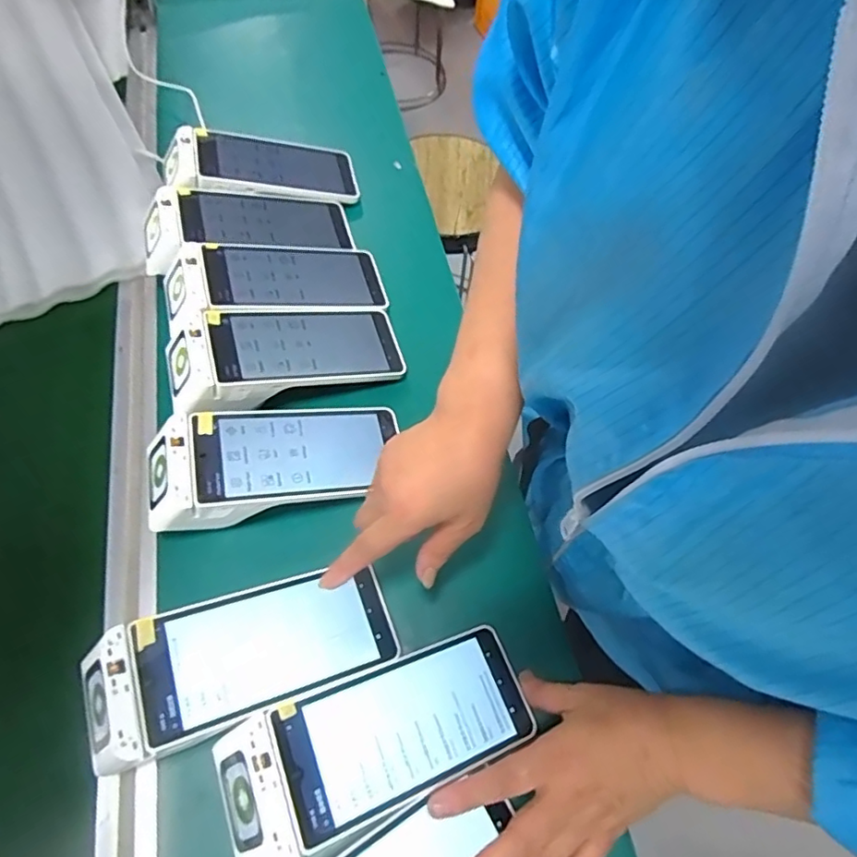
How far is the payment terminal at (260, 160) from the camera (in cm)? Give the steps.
Edge pixels: (165, 154), (356, 178)
True size ≈ 21.1 cm
Size in the image = √((356 - 165)² + (178 - 154)²) = 193 px
Focal length ≈ 580 px
Depth = focal length · true size / size in the image = 580 · 21.1 / 193 = 63.4 cm
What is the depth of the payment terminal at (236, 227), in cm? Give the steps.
Edge pixels: (144, 233), (341, 205)
True size ≈ 20.2 cm
Size in the image = √((341 - 144)² + (233 - 205)²) = 199 px
Depth = focal length · true size / size in the image = 580 · 20.2 / 199 = 58.9 cm
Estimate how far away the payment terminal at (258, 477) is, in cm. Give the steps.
Edge pixels: (147, 473), (376, 465)
True size ≈ 18.8 cm
Size in the image = √((376 - 147)² + (473 - 465)²) = 229 px
Depth = focal length · true size / size in the image = 580 · 18.8 / 229 = 47.6 cm
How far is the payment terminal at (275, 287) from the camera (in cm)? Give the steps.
Edge pixels: (163, 285), (377, 271)
True size ≈ 21.0 cm
Size in the image = √((377 - 163)² + (285 - 271)²) = 214 px
Depth = focal length · true size / size in the image = 580 · 21.0 / 214 = 56.9 cm
